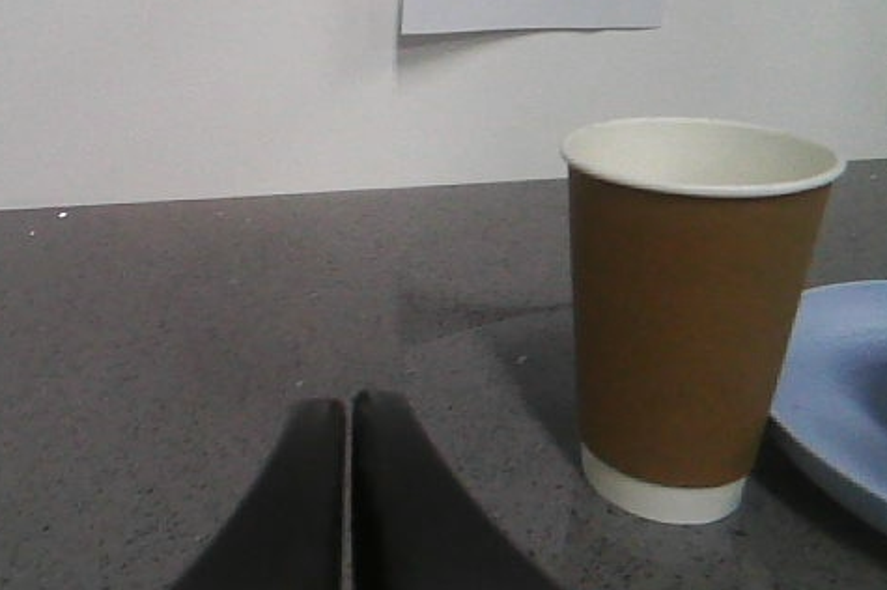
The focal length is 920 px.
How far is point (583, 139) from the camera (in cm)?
32.6
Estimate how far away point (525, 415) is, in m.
0.38
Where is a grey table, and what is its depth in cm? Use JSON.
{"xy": [47, 378], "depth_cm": 40.4}
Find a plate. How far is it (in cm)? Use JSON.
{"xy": [867, 413], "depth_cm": 36.5}
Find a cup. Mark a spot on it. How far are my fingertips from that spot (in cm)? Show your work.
Where the fingertips would meet: pixel (347, 448), depth ≈ 12.0 cm
Cup: pixel (693, 322), depth ≈ 28.9 cm
Ahead = object depth - fingertip depth = 28.9 - 12.0 = 16.9 cm
Right of the fingertips ≈ 10.9 cm
Down from the fingertips ≈ 0.2 cm
Straight-line distance = sqrt(ahead^2 + right^2 + down^2) = sqrt(16.9^2 + 10.9^2 + 0.2^2) = 20.1 cm
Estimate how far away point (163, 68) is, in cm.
63.8
